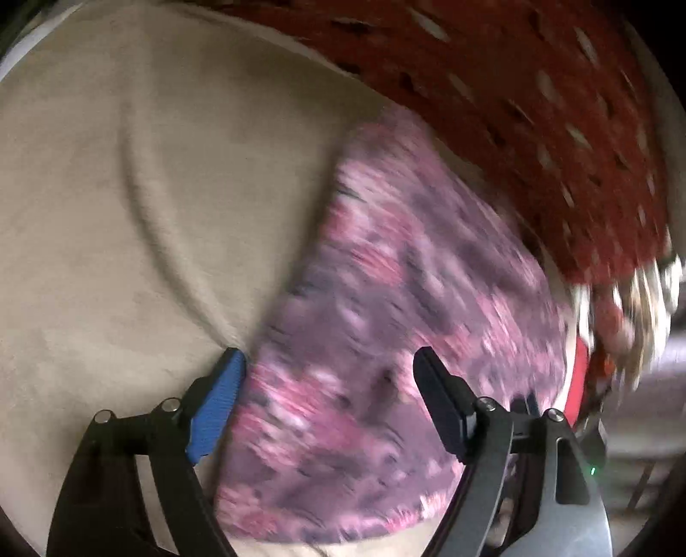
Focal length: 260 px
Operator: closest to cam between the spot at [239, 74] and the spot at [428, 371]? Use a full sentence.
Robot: Measured from the camera, the closer of the spot at [239, 74] and the spot at [428, 371] is the spot at [428, 371].
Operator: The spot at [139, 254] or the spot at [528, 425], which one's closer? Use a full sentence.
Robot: In the depth comparison of the spot at [528, 425] and the spot at [139, 254], the closer one is the spot at [528, 425].
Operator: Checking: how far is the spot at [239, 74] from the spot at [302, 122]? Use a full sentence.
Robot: distance from the spot at [239, 74] to the spot at [302, 122] is roughly 2.7 inches
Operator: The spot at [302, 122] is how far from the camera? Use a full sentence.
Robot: The range from the camera to the spot at [302, 122] is 6.3 inches.
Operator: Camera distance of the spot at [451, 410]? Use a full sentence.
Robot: In camera coordinates, the spot at [451, 410] has a depth of 3.0 inches.
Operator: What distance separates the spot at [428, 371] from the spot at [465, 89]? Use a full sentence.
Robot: Measured in 3D, the distance from the spot at [428, 371] to the spot at [465, 89] is 9.8 inches.
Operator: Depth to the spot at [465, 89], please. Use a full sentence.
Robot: The camera's distance to the spot at [465, 89] comes out to 7.1 inches.
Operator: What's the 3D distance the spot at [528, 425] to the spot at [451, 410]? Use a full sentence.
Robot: The real-world distance between the spot at [528, 425] and the spot at [451, 410] is approximately 1.2 inches.
